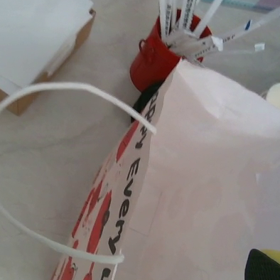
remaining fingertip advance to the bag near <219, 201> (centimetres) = 17.3
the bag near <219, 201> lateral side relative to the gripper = right
